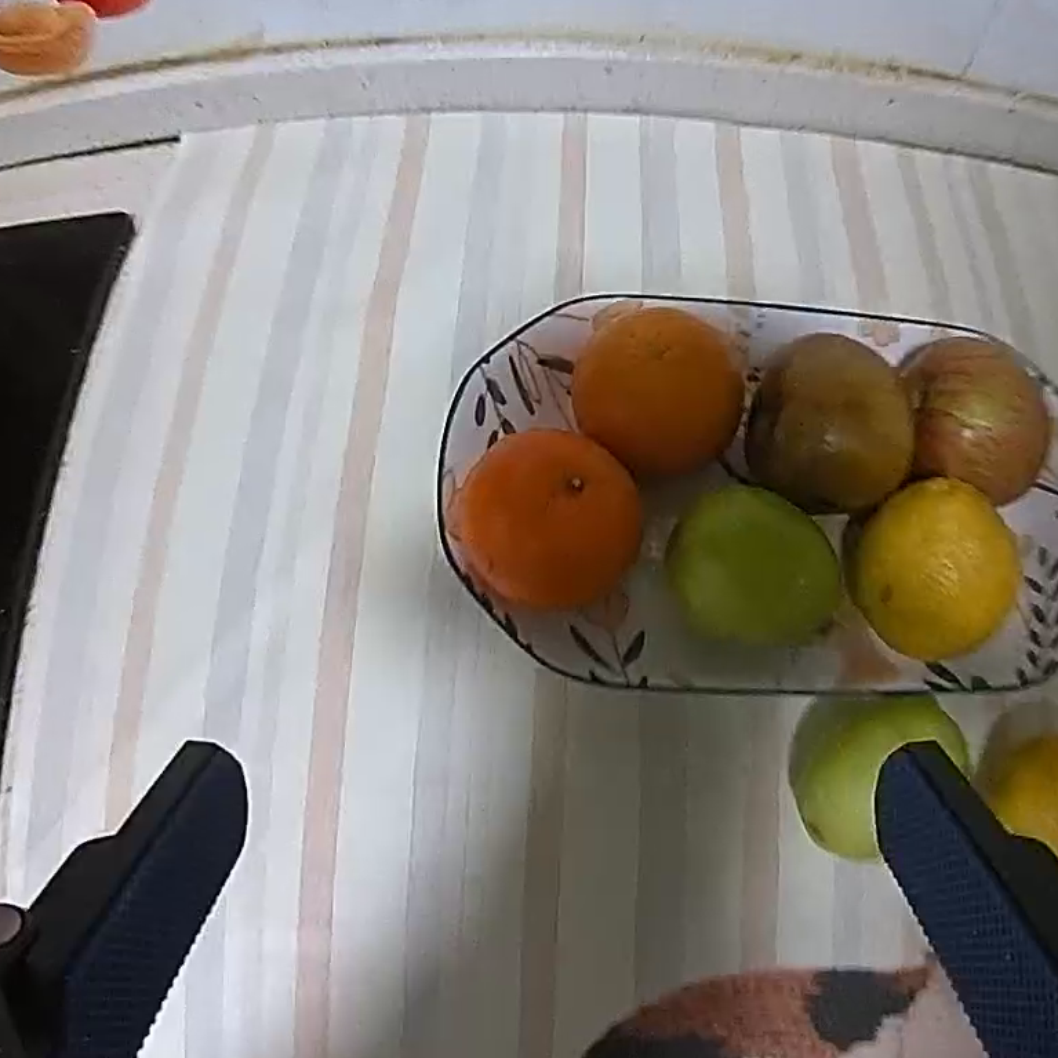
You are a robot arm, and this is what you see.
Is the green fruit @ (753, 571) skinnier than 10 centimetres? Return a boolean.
True
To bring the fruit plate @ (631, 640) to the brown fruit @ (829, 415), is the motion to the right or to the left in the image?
Right.
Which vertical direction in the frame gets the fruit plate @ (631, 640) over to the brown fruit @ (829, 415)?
Up.
